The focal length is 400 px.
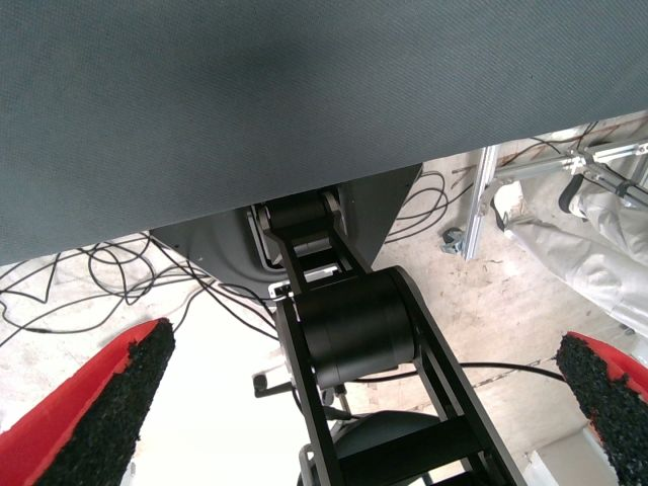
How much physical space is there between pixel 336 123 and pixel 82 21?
8.7cm

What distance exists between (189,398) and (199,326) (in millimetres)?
393

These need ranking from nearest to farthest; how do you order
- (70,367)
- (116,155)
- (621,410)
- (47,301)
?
(621,410) < (116,155) < (47,301) < (70,367)

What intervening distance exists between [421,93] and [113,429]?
15.0cm

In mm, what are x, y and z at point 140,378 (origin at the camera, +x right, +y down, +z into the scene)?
(-39, 27, 79)

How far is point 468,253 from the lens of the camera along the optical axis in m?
1.30

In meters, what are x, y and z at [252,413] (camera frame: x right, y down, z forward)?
(-0.332, 0.709, 1.668)

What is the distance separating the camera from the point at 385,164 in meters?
0.17

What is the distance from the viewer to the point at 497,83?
0.17 m

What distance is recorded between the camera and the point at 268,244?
80.5 cm

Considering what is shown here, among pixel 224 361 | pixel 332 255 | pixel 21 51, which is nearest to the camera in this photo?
pixel 21 51

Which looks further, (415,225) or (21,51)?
(415,225)

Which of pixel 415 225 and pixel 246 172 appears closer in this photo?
pixel 246 172

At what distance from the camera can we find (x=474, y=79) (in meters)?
0.16

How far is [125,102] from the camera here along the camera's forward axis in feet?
0.42

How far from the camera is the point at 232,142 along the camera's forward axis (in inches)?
5.82

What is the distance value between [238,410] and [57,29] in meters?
1.71

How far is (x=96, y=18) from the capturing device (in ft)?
0.38

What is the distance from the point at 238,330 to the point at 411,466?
107.3 centimetres

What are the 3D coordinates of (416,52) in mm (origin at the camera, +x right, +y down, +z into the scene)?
(32, -73, 147)

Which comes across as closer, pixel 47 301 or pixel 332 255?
pixel 332 255

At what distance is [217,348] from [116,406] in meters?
1.39

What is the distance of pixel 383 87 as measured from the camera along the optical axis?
15.2 centimetres
